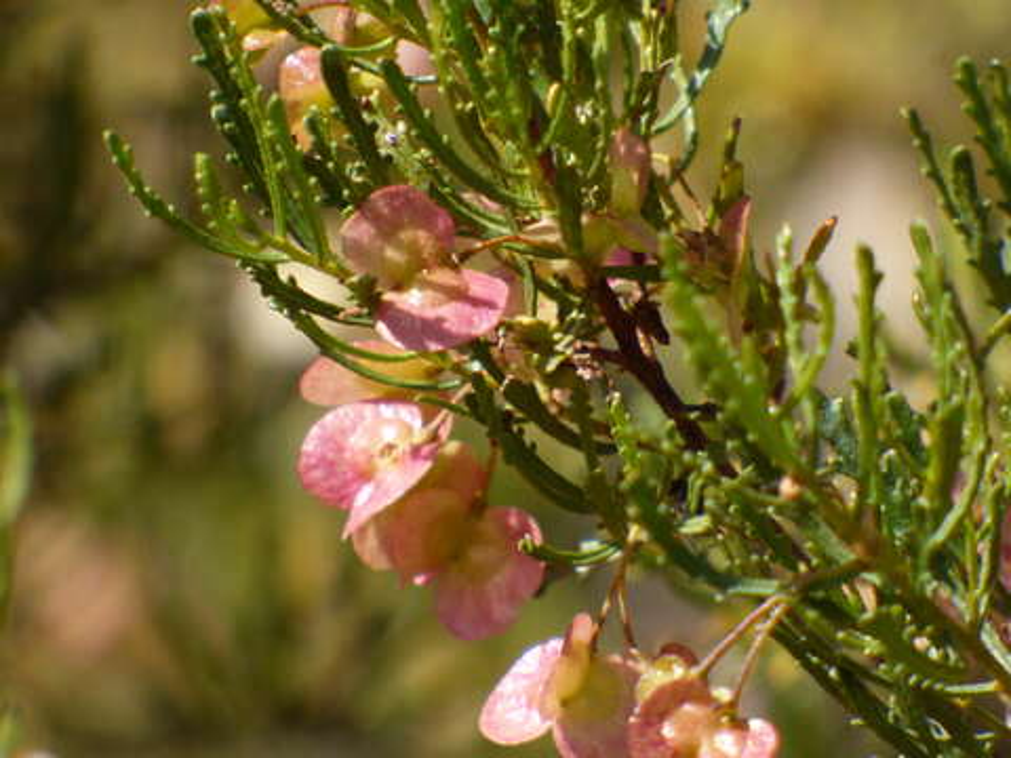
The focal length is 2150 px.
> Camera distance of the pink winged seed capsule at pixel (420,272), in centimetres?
18.6 cm
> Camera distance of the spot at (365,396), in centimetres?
20.2 cm
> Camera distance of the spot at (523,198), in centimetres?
18.8 cm
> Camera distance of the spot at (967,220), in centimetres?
18.4 cm
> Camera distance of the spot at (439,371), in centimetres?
19.9 cm
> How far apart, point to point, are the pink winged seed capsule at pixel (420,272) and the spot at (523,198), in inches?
0.4 in
